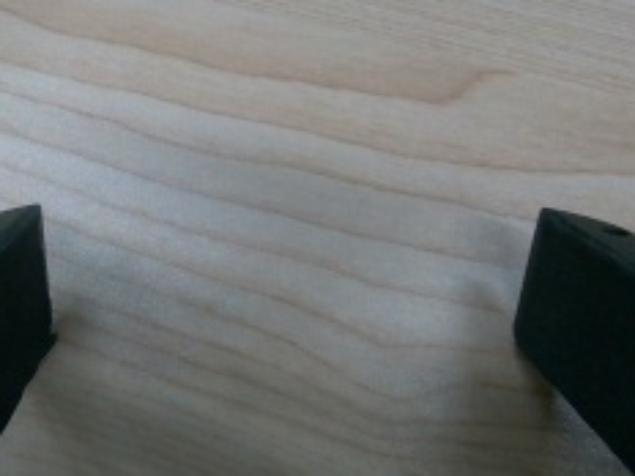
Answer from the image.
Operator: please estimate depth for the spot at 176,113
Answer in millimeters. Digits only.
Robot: 118
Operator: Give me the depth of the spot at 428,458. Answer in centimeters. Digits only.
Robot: 10
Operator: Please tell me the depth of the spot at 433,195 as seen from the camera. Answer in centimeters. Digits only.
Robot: 12
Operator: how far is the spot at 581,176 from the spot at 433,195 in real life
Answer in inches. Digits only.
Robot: 1
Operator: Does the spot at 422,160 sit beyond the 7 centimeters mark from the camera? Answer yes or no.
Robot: Yes
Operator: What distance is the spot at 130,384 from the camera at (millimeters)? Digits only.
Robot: 94
